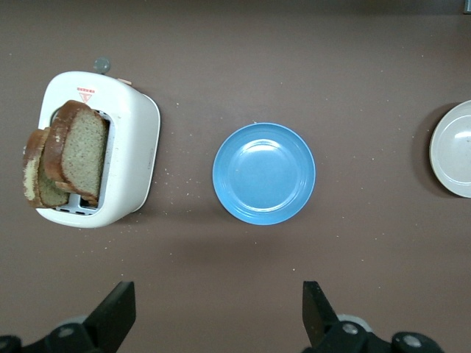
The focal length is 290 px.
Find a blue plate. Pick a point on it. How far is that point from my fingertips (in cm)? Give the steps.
Where the fingertips would meet: at (220, 287), depth ≈ 16.4 cm
Blue plate: at (263, 168), depth ≈ 56.4 cm
Forward = object depth − fingertip depth = 56.4 − 16.4 = 40.0 cm
Right of the fingertips ≈ 6.1 cm
Down from the fingertips ≈ -8.4 cm
Distance = √(forward² + right² + down²) = √(40.0² + 6.1² + (-8.4)²) = 41.3 cm
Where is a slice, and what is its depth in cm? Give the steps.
Pixel: (43, 194)
Edge pixels: (29, 138), (50, 207)
Size in the image = √((50 − 29)² + (207 − 138)²) = 72 px
Physical size ≈ 9.2 cm
Distance = focal length × physical size ÷ size in the image = 290 × 9.2 ÷ 72 = 37.1 cm
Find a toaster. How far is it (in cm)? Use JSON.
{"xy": [131, 114], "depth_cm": 40.3}
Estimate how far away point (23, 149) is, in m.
0.544
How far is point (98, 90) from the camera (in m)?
0.391
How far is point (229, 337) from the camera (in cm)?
60.2
